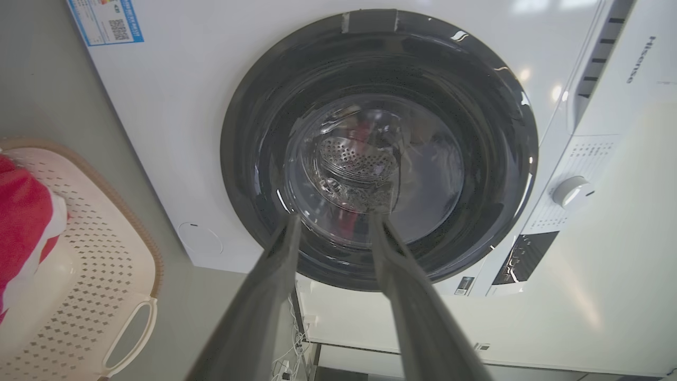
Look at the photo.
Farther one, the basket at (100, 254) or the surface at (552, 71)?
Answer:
The basket at (100, 254)
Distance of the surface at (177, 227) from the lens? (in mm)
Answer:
Roughly 595 millimeters
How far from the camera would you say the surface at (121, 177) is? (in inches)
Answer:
Roughly 19.4 inches
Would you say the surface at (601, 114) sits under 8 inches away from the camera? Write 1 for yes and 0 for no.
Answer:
0
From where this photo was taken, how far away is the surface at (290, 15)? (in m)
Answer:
Roughly 0.322 meters
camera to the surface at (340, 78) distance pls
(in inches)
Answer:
Roughly 13.6 inches
